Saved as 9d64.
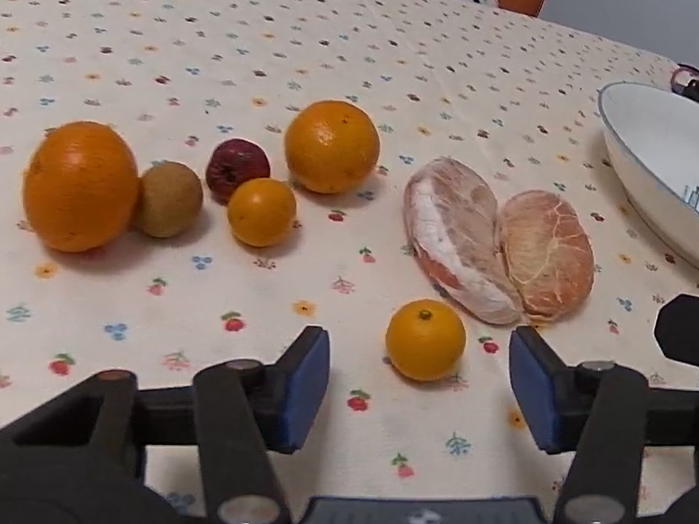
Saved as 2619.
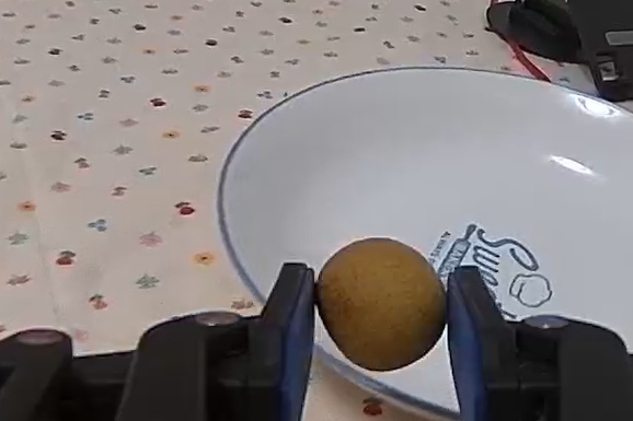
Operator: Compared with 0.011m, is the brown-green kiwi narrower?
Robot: No.
